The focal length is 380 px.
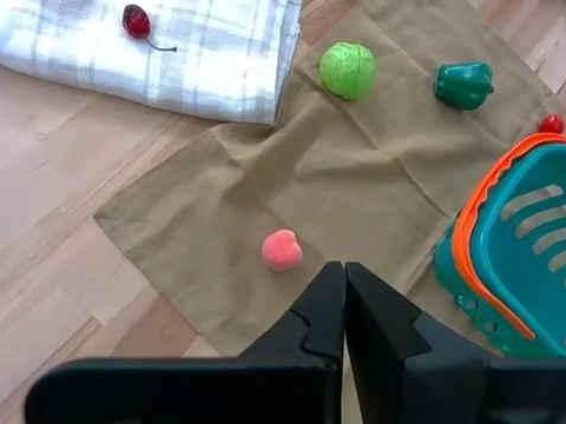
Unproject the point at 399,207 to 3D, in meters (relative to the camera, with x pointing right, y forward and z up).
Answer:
(0.110, 0.355, 0.004)

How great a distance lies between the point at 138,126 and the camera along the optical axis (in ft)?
1.05

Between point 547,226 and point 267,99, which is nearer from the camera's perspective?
point 267,99

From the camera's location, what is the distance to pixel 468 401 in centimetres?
3.8

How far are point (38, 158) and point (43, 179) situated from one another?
0.02 meters

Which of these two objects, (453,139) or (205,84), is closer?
(205,84)

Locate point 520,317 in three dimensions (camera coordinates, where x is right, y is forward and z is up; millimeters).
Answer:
(164, 248, -73)

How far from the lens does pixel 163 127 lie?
1.059ft

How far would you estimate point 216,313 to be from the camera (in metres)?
0.30

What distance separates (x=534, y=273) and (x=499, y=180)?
0.15 meters

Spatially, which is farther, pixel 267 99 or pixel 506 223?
pixel 506 223

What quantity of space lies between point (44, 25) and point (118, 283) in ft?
0.65

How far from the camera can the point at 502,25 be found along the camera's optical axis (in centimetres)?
43.6

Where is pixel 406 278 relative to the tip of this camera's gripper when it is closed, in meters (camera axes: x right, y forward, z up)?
(0.093, 0.232, -0.041)

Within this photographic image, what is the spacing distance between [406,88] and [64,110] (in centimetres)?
30.8

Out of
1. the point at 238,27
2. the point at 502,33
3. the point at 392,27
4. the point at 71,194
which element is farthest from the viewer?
the point at 502,33

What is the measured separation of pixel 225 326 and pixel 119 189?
13.5 centimetres

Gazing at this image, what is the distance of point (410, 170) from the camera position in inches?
14.25

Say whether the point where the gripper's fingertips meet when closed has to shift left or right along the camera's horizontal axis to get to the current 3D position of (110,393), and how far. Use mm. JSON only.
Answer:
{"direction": "left", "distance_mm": 35}

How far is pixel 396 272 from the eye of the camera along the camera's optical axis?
340 mm

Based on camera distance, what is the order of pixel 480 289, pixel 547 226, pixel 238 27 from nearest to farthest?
pixel 480 289 < pixel 238 27 < pixel 547 226

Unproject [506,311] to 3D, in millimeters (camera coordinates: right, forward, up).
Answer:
(155, 252, -69)

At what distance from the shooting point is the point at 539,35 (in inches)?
17.60

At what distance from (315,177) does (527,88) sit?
0.29 m

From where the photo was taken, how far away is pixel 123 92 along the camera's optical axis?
1.007 ft

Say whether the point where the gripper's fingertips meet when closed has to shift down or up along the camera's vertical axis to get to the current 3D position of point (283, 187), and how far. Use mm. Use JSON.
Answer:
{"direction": "up", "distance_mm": 41}

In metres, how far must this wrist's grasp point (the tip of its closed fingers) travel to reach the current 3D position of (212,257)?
0.21
